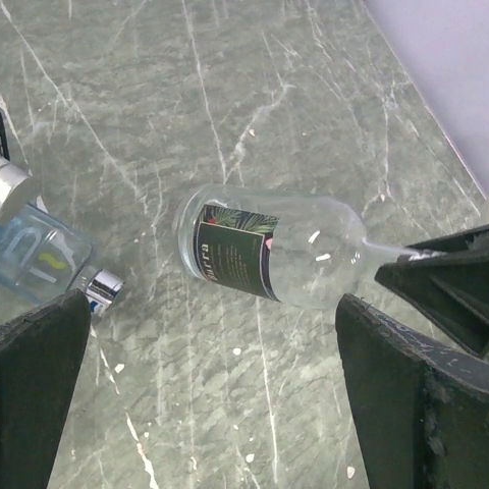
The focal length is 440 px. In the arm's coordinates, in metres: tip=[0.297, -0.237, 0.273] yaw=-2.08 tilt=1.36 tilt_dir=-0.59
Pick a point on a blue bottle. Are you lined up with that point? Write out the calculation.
Blue bottle: pixel (31, 254)
Going straight down, the gripper lands at: (102, 394)
Gap right in the picture ≈ -0.073 m
Gap up in the picture ≈ 0.086 m
Picture right, in the arm's axes = (cos(yaw), sin(yaw)) = (cos(-2.08), sin(-2.08)) = (-0.487, -0.873)
Picture up, in the arm's axes = (-sin(yaw), cos(yaw)) = (0.873, -0.487)
Move = gap right × picture right + gap up × picture up = -0.073 × (-0.487, -0.873) + 0.086 × (0.873, -0.487) = (0.111, 0.022) m
Target = tip + move = (0.297, -0.237) + (0.111, 0.022) = (0.408, -0.215) m
Length of the move = √(0.111² + 0.022²) = 0.113 m
Lined up (within 0.02 m)? 0.113 ≥ 0.02, so no
